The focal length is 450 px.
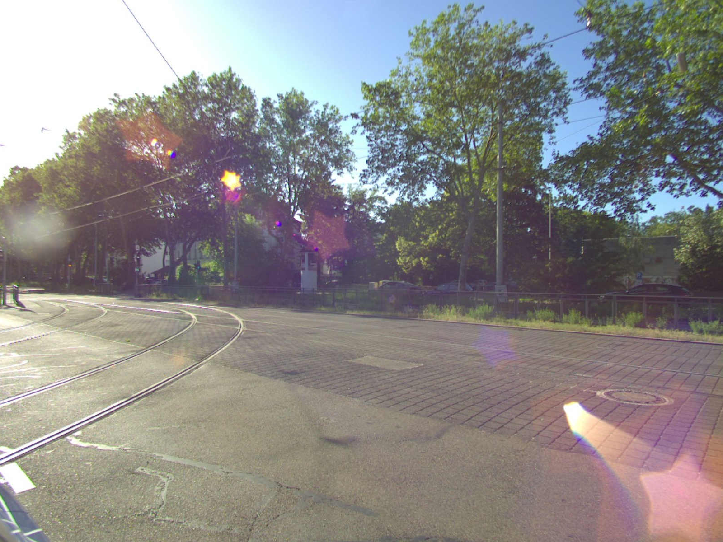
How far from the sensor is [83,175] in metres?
45.4

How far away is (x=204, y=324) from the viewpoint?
13405mm

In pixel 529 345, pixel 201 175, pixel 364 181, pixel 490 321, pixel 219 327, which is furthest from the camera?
pixel 201 175

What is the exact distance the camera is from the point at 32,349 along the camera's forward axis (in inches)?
341

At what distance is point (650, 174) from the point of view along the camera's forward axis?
65.7 ft

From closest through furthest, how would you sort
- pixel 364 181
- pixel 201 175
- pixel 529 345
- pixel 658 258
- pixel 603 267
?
pixel 529 345 < pixel 603 267 < pixel 364 181 < pixel 201 175 < pixel 658 258

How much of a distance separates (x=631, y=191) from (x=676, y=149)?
280cm

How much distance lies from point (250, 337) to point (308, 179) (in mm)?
27881

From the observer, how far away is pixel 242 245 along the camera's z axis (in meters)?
65.0

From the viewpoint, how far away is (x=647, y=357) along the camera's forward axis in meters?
7.81

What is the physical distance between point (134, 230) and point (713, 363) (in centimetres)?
6209

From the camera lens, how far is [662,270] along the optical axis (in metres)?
52.8

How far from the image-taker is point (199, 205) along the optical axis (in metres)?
37.8

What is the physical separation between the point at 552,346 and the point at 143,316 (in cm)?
1393

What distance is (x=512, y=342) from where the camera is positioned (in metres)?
9.58

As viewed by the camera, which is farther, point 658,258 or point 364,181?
point 658,258

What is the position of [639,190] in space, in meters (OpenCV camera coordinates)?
(12.72, -3.58, 20.87)

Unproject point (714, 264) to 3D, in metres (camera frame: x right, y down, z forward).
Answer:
(25.38, -0.42, 32.94)

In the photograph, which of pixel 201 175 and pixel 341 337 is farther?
pixel 201 175

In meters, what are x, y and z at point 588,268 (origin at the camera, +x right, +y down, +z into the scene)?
(10.97, -0.15, 22.00)

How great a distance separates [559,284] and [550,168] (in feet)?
36.8

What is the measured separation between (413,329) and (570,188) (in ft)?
70.1

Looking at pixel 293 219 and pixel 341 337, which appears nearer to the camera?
pixel 341 337
